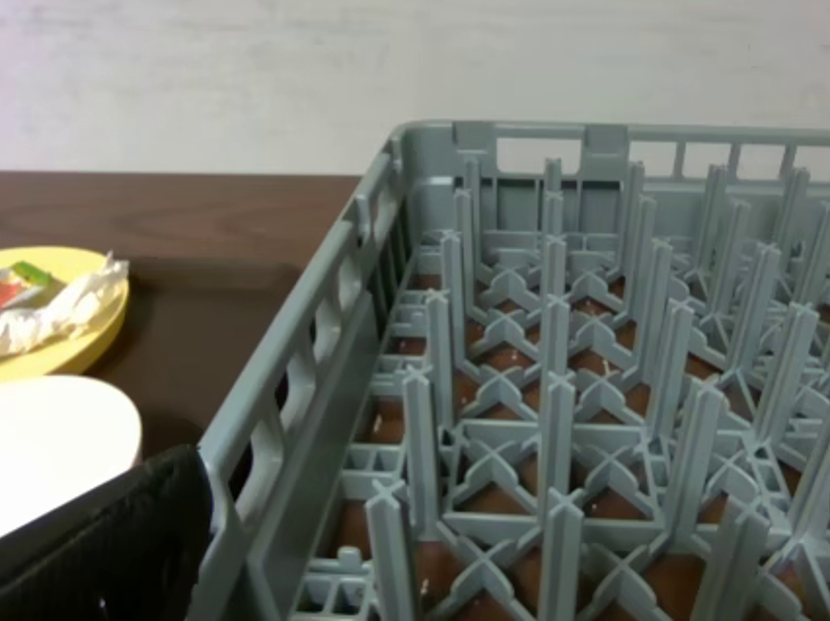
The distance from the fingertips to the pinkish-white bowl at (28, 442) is two hundred ninety millimetres.
